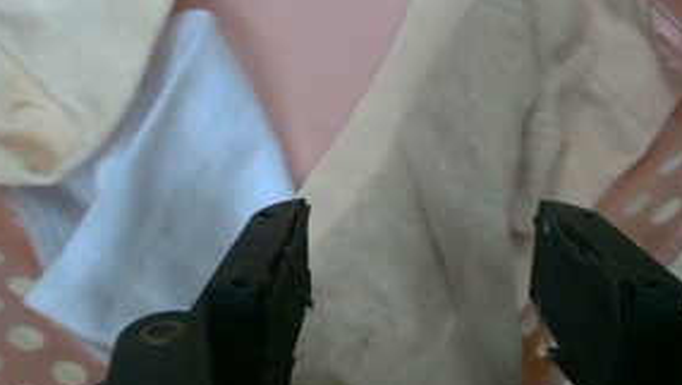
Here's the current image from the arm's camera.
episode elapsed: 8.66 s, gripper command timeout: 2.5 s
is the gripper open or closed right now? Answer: It's open, with a wide gap between the fingers.
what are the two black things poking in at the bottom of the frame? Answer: They're the two fingers of the gripper.
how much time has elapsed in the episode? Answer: 8.66 s have elapsed in the episode.
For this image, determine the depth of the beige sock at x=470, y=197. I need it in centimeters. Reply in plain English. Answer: The camera is separated from the beige sock at x=470, y=197 by 13 centimetres.
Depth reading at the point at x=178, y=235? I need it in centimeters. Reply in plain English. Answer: The distance between the camera and the point at x=178, y=235 comes out to 15 centimetres.
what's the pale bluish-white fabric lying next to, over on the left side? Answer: It's next to a cream-colored piece of fabric at the upper left.
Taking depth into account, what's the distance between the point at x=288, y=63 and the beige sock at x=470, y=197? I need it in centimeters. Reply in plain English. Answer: The segment joining the point at x=288, y=63 and the beige sock at x=470, y=197 has a length of 8 centimetres.
